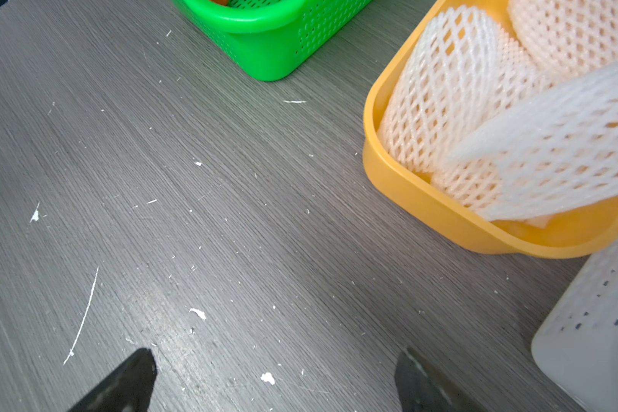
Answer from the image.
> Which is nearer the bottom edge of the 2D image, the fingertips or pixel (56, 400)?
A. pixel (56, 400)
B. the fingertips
A. pixel (56, 400)
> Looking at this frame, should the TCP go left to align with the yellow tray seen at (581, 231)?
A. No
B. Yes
A. No
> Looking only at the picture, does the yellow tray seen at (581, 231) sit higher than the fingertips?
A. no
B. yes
B. yes
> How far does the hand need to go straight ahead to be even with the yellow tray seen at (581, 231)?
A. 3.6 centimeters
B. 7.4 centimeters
B. 7.4 centimeters
